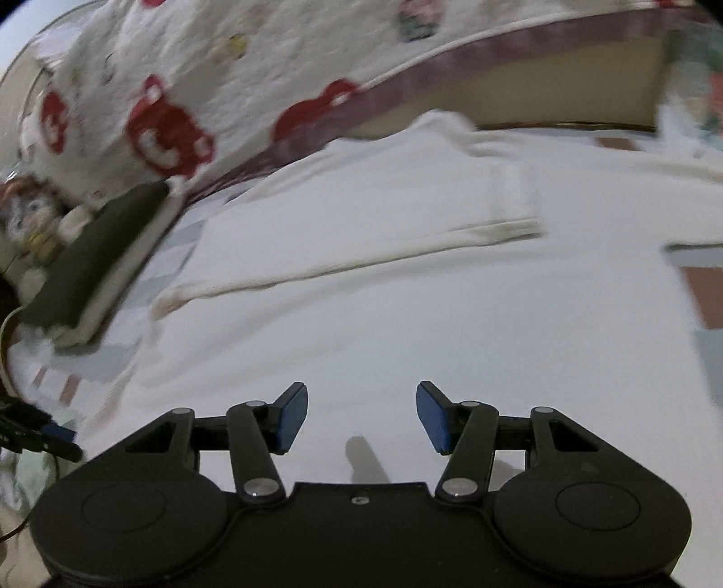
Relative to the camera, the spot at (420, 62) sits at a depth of 38 cm.
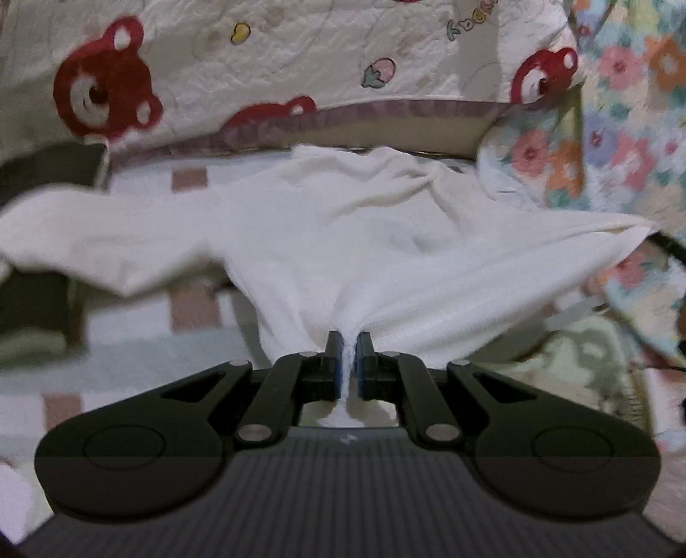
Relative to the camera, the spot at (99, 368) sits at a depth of 28 cm.
